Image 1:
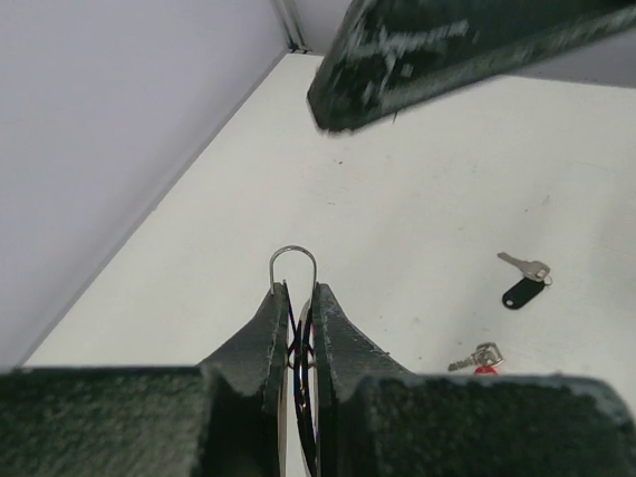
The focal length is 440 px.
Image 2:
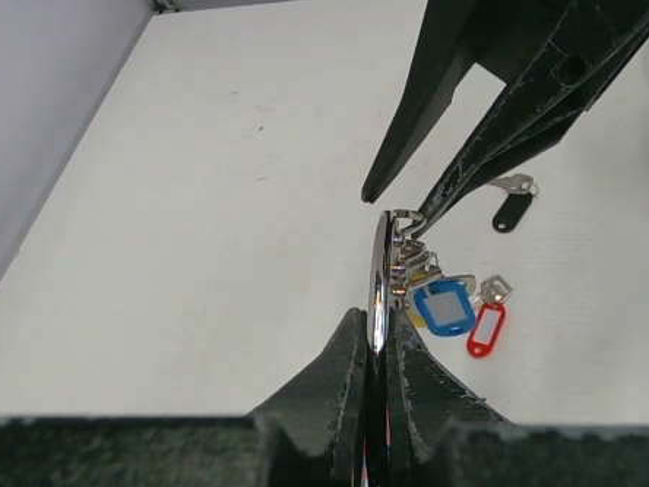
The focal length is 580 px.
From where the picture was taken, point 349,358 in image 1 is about 84mm away.
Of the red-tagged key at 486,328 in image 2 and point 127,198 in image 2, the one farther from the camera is point 127,198 in image 2.
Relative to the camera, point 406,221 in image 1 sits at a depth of 550mm.
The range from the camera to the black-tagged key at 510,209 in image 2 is 493mm.
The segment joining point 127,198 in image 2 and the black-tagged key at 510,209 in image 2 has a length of 428mm.
